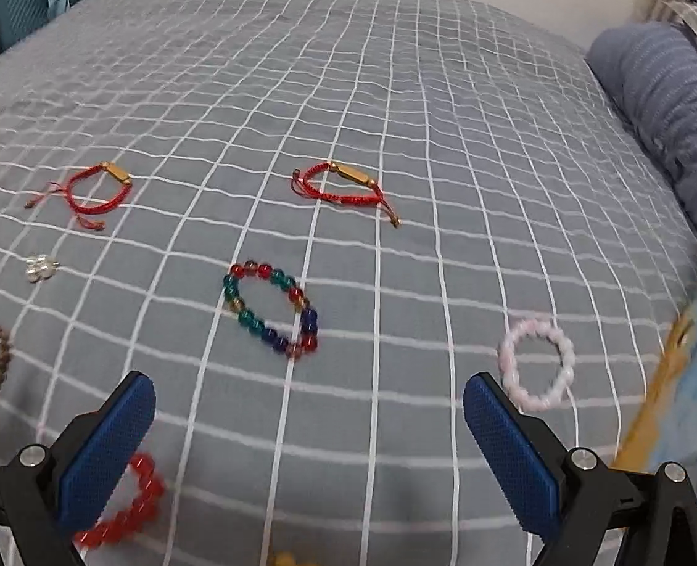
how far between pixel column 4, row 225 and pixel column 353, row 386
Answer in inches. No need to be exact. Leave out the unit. 13
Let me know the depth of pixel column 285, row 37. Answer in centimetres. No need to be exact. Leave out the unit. 57
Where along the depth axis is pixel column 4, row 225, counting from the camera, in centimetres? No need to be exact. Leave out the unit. 23
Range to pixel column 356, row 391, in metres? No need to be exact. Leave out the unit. 0.21
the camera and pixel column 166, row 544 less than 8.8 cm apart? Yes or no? No
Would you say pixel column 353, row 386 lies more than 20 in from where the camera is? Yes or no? No
